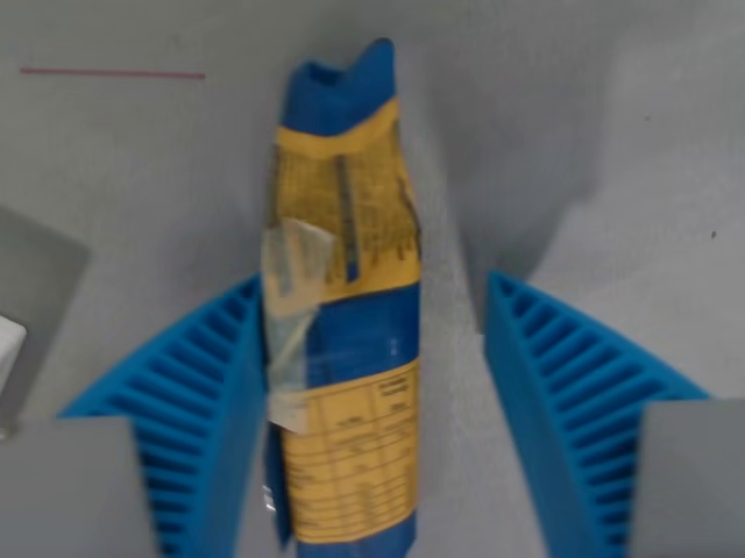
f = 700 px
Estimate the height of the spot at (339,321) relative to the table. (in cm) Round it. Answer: 3 centimetres.
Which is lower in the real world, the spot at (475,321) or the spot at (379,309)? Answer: The spot at (475,321).
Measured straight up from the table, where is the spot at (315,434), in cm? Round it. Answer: 3 centimetres.
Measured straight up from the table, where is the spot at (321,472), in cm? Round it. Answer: 3 centimetres.
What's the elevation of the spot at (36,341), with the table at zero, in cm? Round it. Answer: 0 centimetres.
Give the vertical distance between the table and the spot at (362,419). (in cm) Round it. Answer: 3 centimetres.
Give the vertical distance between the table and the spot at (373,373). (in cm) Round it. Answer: 3 centimetres.
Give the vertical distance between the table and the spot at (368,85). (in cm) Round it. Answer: 3 centimetres.
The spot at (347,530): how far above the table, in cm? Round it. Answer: 3 centimetres.
